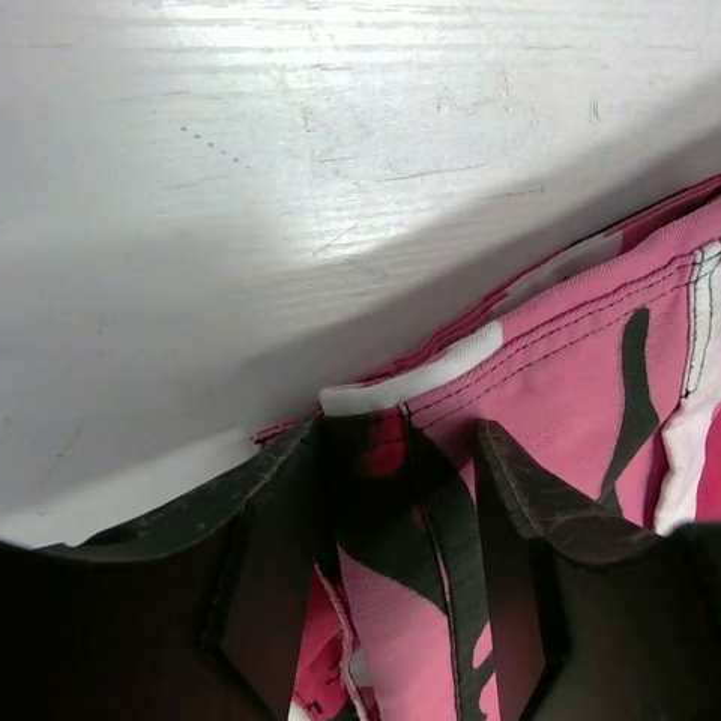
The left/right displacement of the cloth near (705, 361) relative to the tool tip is 9.4 cm to the right.
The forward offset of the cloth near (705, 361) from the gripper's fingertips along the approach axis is 3.6 cm.
